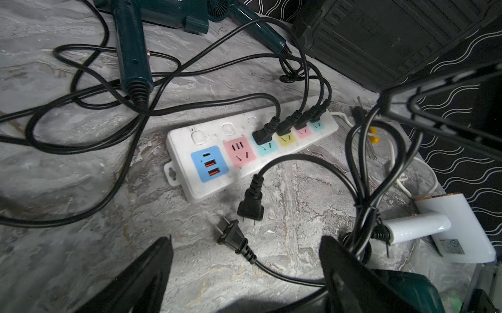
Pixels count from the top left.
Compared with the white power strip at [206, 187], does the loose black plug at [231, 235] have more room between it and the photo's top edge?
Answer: yes
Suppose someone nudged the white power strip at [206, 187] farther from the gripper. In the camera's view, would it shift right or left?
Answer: left
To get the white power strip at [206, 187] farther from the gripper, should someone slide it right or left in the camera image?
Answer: left
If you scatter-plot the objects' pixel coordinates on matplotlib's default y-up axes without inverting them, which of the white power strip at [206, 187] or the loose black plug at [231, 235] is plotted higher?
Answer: the loose black plug
